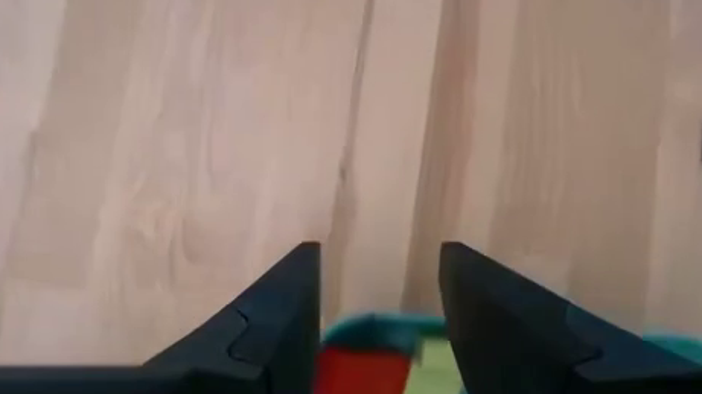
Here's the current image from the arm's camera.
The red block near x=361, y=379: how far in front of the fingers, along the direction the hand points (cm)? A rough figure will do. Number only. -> 12
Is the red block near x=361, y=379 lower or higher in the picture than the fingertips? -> lower
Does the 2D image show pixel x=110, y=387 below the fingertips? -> yes
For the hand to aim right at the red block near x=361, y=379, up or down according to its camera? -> down
